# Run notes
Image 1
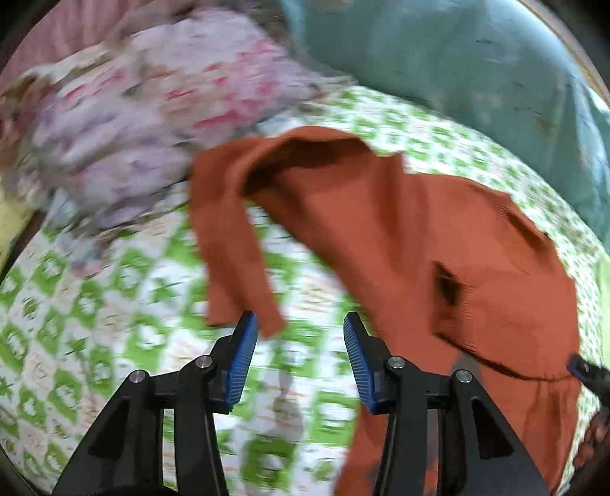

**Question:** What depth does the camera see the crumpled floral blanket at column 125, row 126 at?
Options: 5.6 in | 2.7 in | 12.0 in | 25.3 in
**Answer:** 5.6 in

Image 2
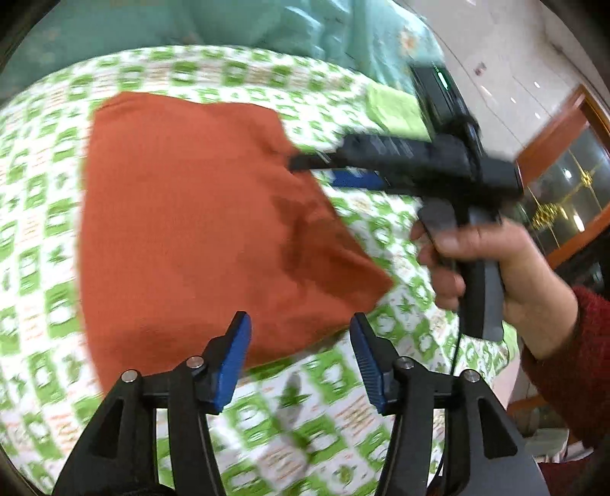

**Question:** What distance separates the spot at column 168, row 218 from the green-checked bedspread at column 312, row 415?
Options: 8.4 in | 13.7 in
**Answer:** 8.4 in

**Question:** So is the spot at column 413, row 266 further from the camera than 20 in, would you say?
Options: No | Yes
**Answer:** No

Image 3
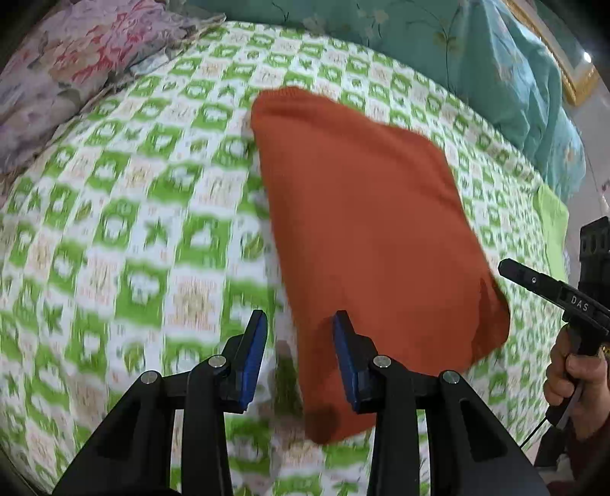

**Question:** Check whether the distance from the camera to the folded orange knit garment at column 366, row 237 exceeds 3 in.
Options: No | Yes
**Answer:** Yes

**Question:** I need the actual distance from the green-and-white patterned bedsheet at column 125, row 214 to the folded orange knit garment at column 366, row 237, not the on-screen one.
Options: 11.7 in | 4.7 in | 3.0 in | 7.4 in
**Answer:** 7.4 in

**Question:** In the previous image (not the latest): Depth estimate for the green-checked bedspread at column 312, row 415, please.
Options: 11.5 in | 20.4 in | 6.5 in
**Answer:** 6.5 in

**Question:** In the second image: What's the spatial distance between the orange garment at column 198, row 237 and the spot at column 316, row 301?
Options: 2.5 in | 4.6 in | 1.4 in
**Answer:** 4.6 in

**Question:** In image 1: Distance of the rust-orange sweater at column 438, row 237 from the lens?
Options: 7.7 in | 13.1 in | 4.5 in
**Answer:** 7.7 in

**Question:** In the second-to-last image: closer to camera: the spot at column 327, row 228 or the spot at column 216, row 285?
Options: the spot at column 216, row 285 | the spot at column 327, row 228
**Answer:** the spot at column 216, row 285

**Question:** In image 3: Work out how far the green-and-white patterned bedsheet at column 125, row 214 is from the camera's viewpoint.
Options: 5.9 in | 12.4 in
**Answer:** 5.9 in

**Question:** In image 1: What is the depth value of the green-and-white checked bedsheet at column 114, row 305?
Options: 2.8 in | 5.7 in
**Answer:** 5.7 in

